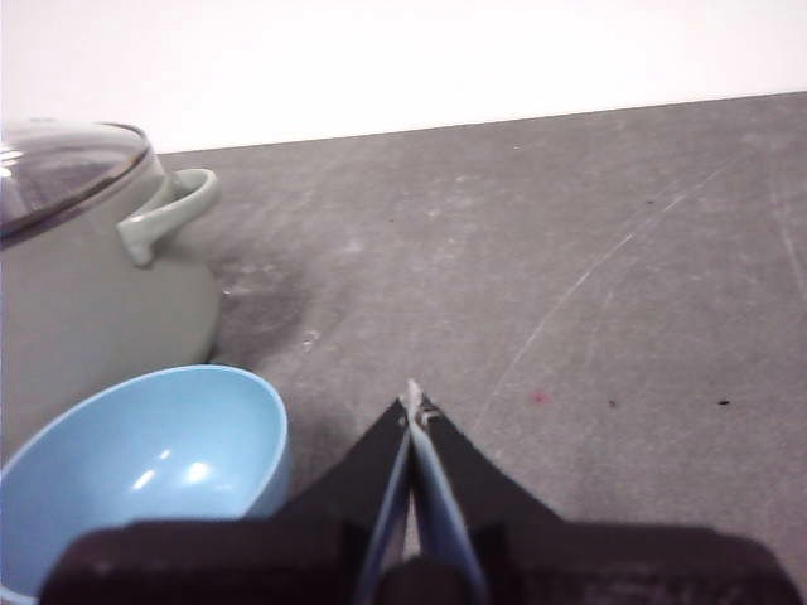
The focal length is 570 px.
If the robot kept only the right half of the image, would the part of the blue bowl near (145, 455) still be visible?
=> No.
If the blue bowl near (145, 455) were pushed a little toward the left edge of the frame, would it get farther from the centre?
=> Yes.
